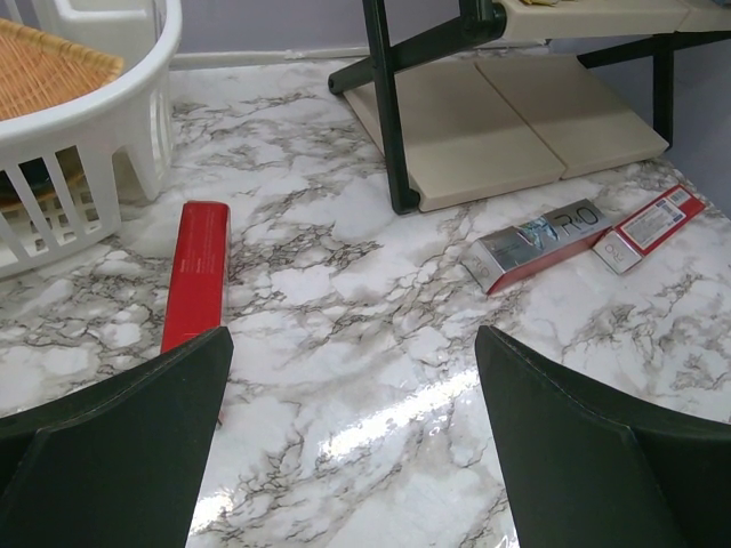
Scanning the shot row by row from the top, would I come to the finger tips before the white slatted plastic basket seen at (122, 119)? No
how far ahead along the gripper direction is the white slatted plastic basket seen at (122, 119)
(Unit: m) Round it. Around 0.21 m
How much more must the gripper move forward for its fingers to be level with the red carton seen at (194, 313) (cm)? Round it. Around 12 cm
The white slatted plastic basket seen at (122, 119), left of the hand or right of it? Left
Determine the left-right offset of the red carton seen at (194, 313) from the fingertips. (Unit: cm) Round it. 13 cm to the left
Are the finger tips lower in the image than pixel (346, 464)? No
